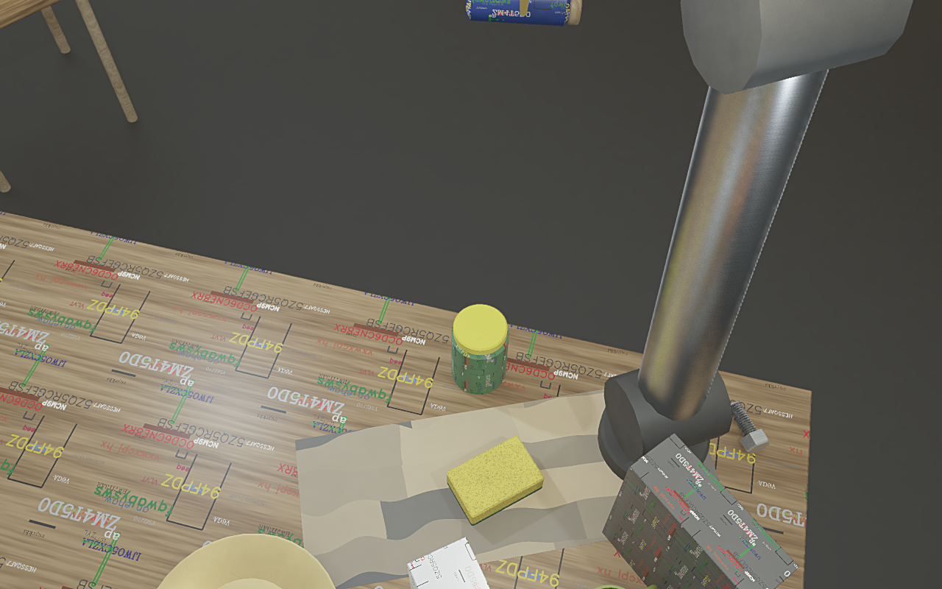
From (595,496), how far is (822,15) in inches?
27.37

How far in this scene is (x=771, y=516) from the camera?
1101 mm

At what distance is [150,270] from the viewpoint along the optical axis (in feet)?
4.257

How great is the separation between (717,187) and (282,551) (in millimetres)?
671

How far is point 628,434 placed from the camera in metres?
1.053

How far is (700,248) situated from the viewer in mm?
792

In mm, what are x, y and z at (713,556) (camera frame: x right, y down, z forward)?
(238, 257, 859)

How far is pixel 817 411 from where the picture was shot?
1.972 metres

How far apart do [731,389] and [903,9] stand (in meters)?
0.686

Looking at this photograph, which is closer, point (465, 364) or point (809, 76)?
point (809, 76)

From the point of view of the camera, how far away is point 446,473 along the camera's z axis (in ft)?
3.698

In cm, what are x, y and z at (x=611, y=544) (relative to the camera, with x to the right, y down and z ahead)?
(17.4, 30.8, 107.9)

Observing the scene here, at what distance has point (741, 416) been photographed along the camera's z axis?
45.34 inches

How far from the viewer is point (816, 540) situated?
1.808 meters

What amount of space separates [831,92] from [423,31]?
3.996ft

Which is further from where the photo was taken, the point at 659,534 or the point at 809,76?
the point at 659,534

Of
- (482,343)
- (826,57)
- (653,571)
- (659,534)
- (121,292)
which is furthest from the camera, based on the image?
(121,292)
